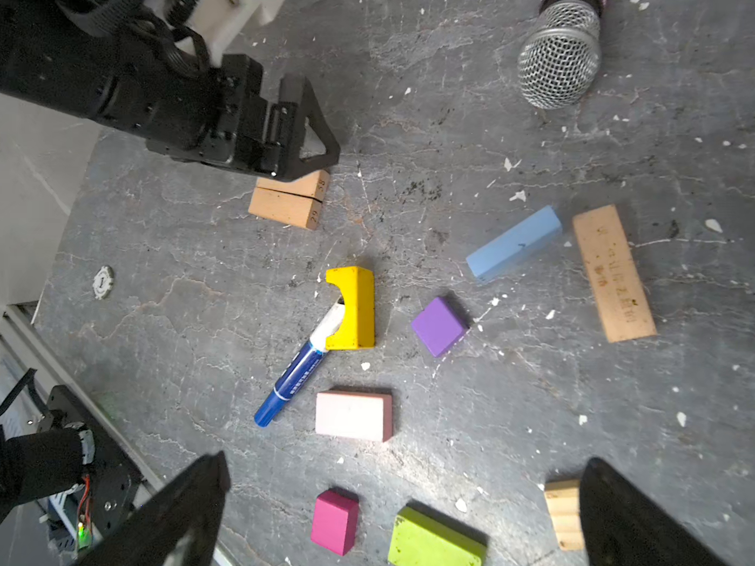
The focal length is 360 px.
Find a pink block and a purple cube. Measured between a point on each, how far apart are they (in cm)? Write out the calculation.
Pink block: at (336, 513), depth ≈ 26.4 cm
Purple cube: at (437, 325), depth ≈ 25.4 cm
Difference across the image ≈ 15.0 cm
Depth difference = 26.4 − 25.4 = 1.0 cm
Total distance = √(difference across the image² + depth difference²) = √(15.0² + 1.0²) = 15.0 cm
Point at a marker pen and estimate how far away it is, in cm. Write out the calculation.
Pixel: (314, 349)
Edges: (259, 426), (344, 307)
Size in the image = √((344 − 259)² + (426 − 307)²) = 146 px
Real size ≈ 12.4 cm
Distance = focal length × real size ÷ size in the image = 360 × 12.4 ÷ 146 = 30.6 cm
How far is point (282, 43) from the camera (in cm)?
38.6
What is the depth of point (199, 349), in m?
0.371
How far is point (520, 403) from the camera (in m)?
0.238
